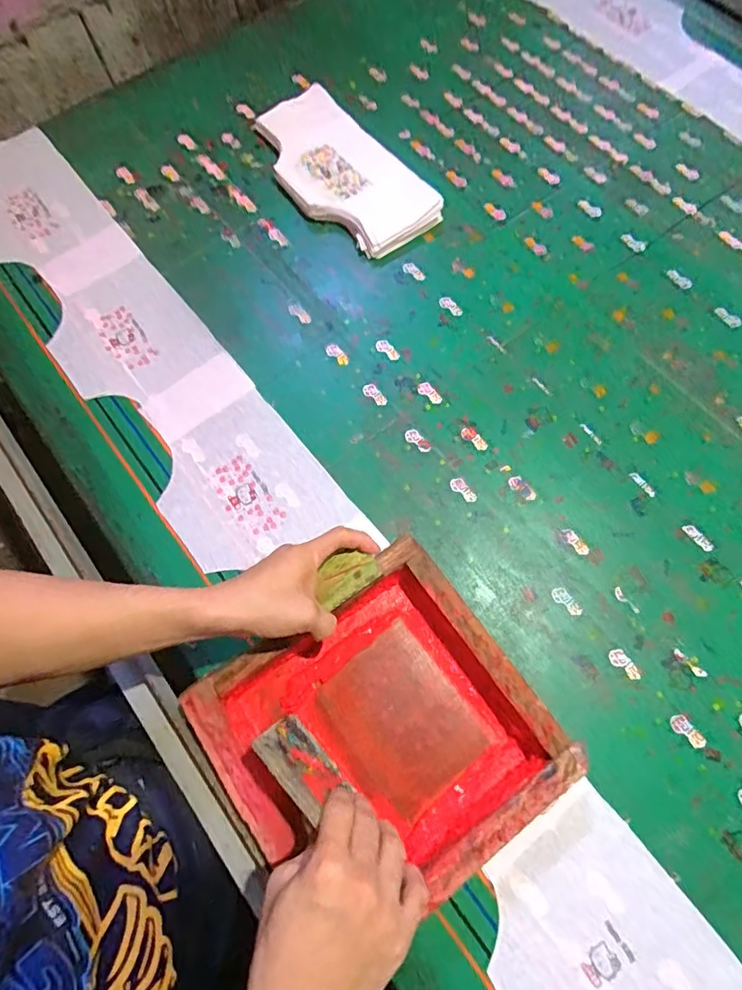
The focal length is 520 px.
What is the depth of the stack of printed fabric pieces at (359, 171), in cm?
72.1
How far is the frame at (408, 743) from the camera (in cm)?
46.6
